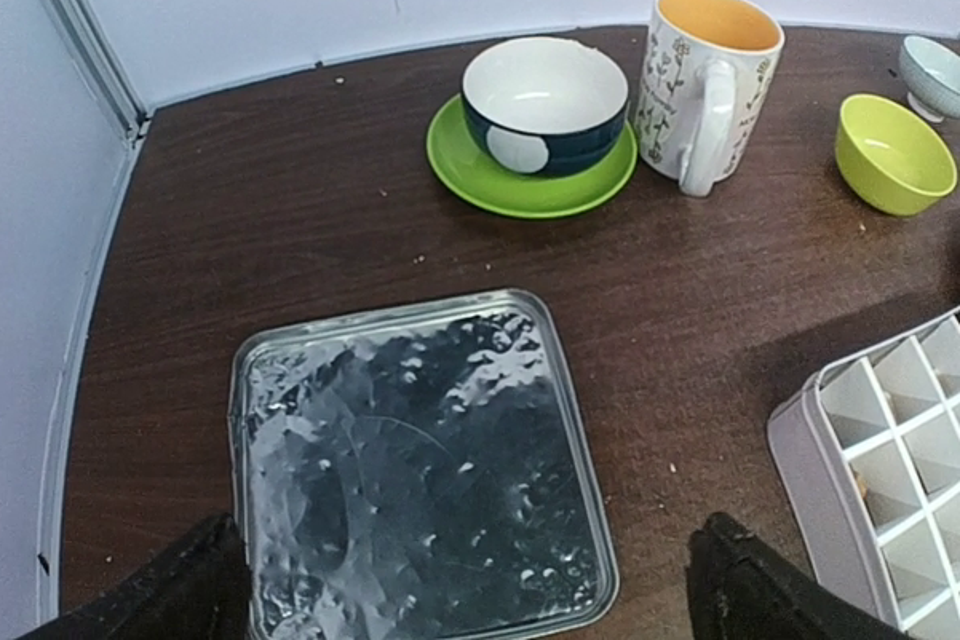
Input: What is the remaining forward travel for the fingers to reach the white divided box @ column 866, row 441?
Output: Looks like 8.9 centimetres.
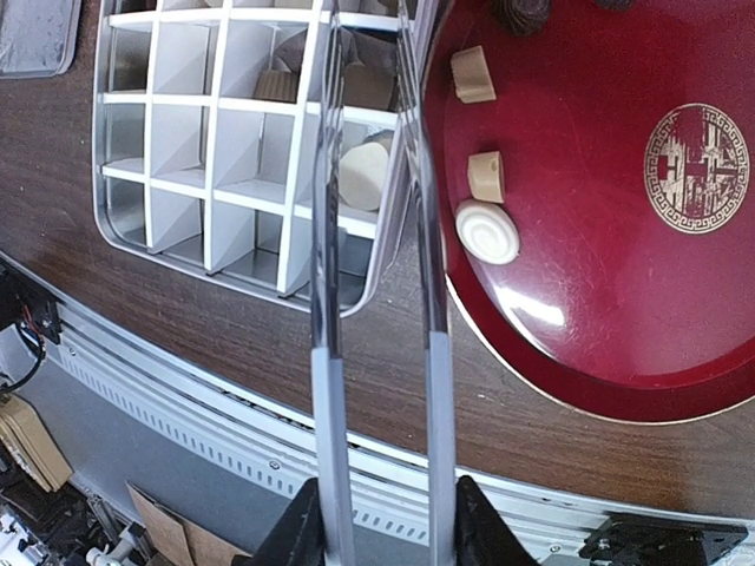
Input: What is the remaining forward travel for the fingers to reach the white divided box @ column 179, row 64?
Output: Looks like 14.7 centimetres.
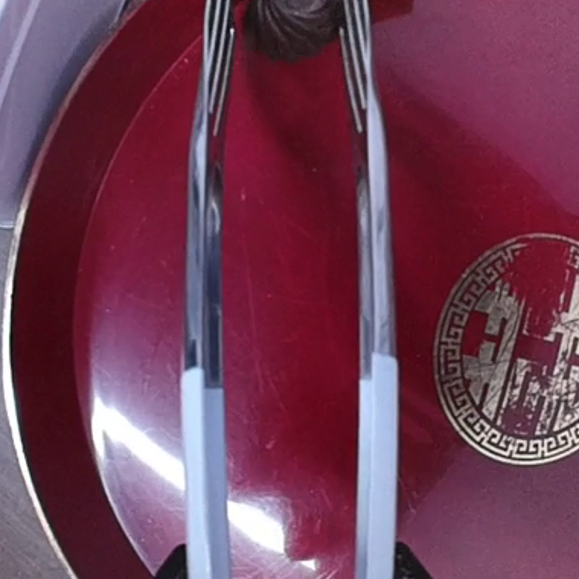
Input: What is the remaining forward travel for the fingers to reach the gold emblem?
Output: Looks like 6.0 centimetres.
